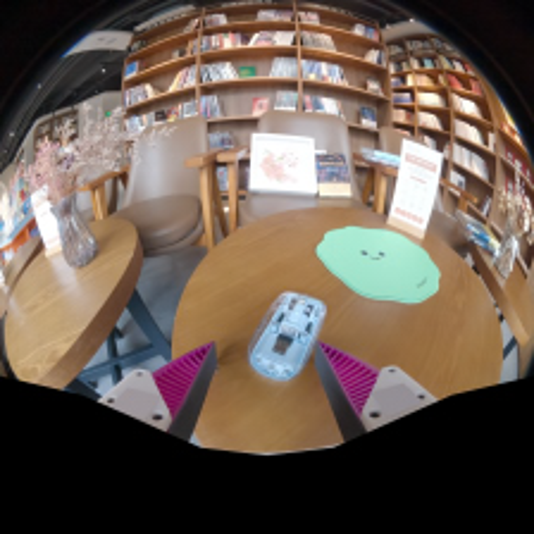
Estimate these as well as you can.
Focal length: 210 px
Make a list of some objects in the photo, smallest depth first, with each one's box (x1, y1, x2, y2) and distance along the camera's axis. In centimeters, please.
green mouse pad: [317, 226, 441, 303]; 31.9 cm
white sign card: [389, 141, 443, 238]; 36.3 cm
book: [315, 153, 350, 198]; 84.6 cm
white sign card: [248, 134, 317, 195]; 84.7 cm
brown leather chair: [217, 110, 365, 231]; 84.8 cm
brown leather chair: [83, 117, 226, 255]; 86.8 cm
book: [360, 105, 377, 129]; 142.4 cm
book: [253, 98, 269, 117]; 154.9 cm

